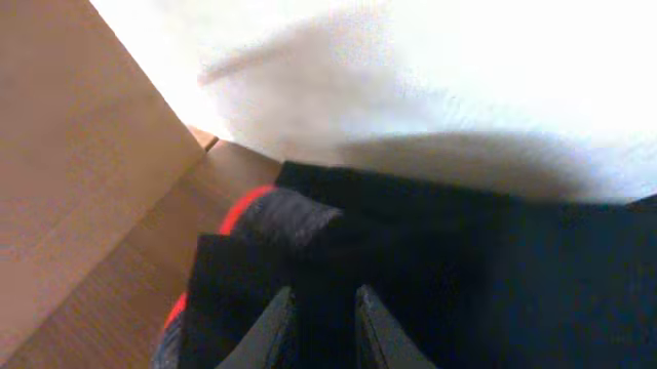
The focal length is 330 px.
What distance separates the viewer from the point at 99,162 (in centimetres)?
30.7

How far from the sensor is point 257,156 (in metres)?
0.38

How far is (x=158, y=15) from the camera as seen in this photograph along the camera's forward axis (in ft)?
0.88

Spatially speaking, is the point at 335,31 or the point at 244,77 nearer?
the point at 335,31

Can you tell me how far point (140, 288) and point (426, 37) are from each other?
326 millimetres

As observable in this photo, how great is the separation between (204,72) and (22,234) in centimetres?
20.6

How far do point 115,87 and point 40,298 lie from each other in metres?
0.21

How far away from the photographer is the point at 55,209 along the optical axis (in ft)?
0.96

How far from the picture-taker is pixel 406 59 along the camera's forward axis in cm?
17.2

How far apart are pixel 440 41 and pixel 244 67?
6.36 inches

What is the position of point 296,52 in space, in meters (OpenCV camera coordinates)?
(-0.022, -0.086, 0.215)

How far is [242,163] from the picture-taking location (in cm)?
38.2

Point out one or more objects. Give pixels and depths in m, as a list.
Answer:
- white wall [463, 71]: 0.158 m
- brown panel [71, 154]: 0.285 m

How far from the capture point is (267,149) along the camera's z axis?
0.36 metres

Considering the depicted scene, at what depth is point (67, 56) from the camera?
260 mm

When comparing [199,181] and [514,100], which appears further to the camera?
[199,181]

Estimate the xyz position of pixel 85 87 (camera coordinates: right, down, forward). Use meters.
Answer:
(-0.205, -0.082, 0.276)

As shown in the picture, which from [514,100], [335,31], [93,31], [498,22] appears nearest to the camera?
[498,22]
